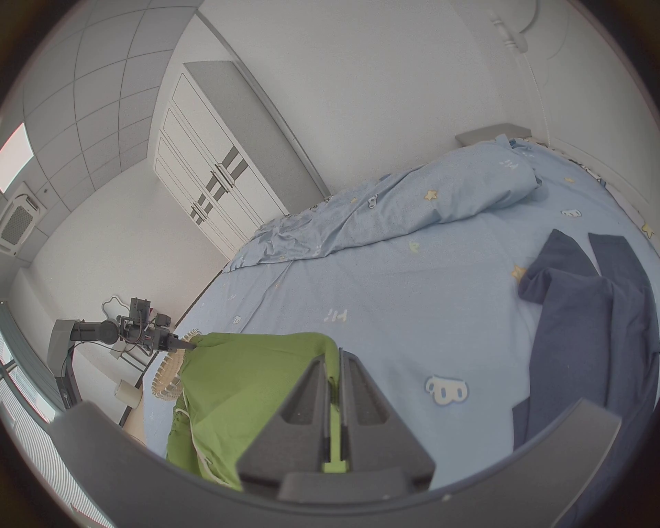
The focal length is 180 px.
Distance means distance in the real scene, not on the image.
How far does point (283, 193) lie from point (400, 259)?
1.153 m

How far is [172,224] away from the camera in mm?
1889

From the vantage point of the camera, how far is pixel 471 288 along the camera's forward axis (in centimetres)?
23.0

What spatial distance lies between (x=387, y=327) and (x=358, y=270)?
17.4 centimetres

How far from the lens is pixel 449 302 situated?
238 mm

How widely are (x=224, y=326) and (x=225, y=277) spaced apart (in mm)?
607

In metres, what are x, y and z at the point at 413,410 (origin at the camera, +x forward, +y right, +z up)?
(0.161, 0.100, -0.173)

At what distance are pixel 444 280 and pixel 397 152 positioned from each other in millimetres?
1248

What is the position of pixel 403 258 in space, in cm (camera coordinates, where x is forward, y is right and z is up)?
(36.5, 16.0, 1.2)

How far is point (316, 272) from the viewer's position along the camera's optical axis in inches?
20.08

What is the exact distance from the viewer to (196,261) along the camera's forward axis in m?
2.234

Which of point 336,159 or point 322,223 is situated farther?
point 336,159

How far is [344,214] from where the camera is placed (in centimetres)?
57.6

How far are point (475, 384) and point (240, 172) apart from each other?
1552 millimetres

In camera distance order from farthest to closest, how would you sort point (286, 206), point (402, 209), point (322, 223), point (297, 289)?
point (286, 206), point (322, 223), point (297, 289), point (402, 209)

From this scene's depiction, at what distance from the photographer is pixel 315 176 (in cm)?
153.0

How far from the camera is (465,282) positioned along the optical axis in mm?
243

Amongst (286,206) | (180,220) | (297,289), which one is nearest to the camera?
(297,289)

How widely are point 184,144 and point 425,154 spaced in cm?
200.4

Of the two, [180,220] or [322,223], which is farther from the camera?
[180,220]

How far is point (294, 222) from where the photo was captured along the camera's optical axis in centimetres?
88.8

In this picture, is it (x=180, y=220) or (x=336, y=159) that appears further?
(x=180, y=220)

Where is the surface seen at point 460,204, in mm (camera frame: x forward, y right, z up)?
(335, 299, 137)
